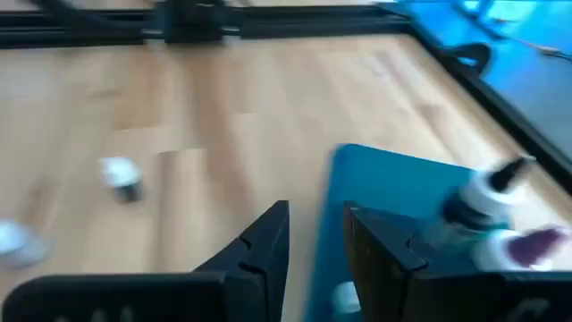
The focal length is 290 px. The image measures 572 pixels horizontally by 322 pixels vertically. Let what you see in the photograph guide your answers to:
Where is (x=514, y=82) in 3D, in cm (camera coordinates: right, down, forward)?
(156.1, -55.4, 201.8)

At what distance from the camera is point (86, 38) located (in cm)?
39.6

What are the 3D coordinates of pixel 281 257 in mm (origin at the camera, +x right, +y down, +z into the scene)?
(-3, 27, 82)

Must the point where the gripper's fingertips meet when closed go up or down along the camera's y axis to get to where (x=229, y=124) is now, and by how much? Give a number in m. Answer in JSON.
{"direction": "up", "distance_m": 0.059}

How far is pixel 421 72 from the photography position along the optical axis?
42.4cm

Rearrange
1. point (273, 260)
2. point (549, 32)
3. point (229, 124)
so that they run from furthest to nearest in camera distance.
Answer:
1. point (549, 32)
2. point (229, 124)
3. point (273, 260)

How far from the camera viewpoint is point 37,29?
1.262ft

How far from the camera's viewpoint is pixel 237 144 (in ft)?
0.993

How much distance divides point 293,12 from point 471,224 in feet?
1.429

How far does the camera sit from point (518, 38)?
246.5 centimetres

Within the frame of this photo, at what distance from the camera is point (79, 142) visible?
0.285m

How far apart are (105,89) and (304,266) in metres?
0.305

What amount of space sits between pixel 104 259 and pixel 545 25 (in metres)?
3.742

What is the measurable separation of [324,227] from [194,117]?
18.8 centimetres

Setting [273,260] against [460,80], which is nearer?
[273,260]

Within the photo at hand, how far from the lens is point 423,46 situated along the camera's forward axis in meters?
0.476

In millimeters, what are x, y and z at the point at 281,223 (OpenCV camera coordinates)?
(-3, 18, 84)

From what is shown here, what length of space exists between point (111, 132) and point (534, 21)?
3.676 metres

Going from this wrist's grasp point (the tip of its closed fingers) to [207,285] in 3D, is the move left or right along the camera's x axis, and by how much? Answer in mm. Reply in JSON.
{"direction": "left", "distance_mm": 21}

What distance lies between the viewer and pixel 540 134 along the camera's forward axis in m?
0.336

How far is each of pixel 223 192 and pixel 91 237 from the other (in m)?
0.108

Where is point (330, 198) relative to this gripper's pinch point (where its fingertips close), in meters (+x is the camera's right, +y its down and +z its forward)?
(0.025, 0.015, 0.159)

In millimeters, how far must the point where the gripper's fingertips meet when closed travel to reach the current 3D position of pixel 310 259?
136

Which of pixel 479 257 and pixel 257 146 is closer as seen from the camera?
pixel 479 257

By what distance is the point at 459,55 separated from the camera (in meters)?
0.428

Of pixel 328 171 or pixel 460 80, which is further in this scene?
pixel 460 80

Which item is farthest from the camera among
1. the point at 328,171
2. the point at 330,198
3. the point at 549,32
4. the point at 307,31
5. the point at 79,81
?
the point at 549,32
